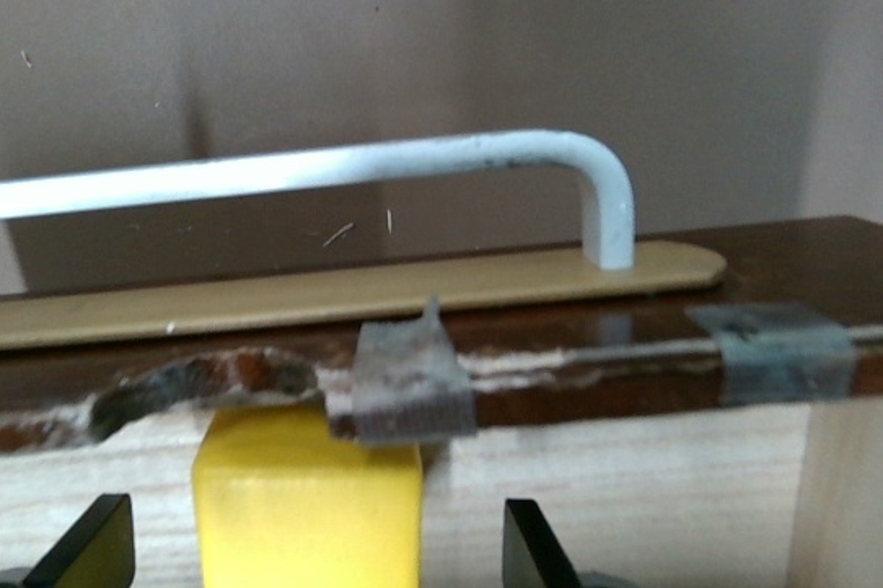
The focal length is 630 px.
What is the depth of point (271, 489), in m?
0.134
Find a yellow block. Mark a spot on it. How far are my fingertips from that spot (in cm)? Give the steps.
Where the fingertips would meet: pixel (324, 513), depth ~ 16.4 cm
Yellow block: pixel (305, 517), depth ~ 13.6 cm
Forward = object depth - fingertip depth = 13.6 - 16.4 = -2.8 cm
Right of the fingertips ~ -0.2 cm
Down from the fingertips ~ -0.9 cm
Total distance = sqrt(forward**2 + right**2 + down**2) = sqrt((-2.8)**2 + (-0.2)**2 + (-0.9)**2) = 2.9 cm
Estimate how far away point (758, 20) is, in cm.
25.4
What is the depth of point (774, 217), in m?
0.282
